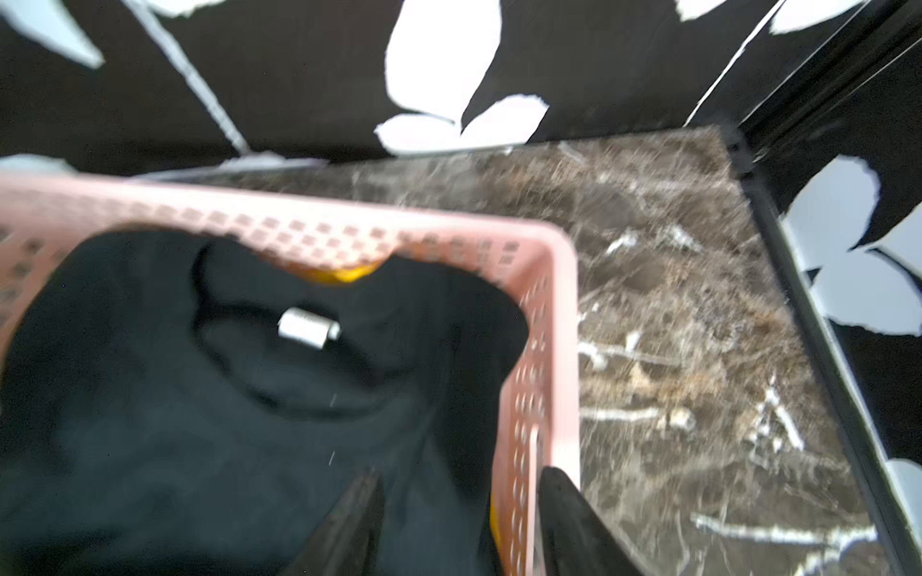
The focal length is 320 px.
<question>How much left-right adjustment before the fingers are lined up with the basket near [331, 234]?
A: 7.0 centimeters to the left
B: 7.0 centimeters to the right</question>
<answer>A</answer>
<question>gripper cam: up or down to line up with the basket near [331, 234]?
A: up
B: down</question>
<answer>A</answer>
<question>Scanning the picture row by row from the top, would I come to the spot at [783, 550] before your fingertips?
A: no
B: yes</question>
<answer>A</answer>
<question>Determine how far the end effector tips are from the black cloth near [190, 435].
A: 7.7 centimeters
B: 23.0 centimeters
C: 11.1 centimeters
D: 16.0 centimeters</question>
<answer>D</answer>
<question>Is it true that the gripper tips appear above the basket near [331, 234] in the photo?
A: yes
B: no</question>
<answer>B</answer>
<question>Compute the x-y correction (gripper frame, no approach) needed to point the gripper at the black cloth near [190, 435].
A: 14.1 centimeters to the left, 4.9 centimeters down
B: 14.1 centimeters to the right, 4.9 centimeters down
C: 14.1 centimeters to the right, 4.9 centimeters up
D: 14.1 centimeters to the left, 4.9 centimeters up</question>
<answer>A</answer>
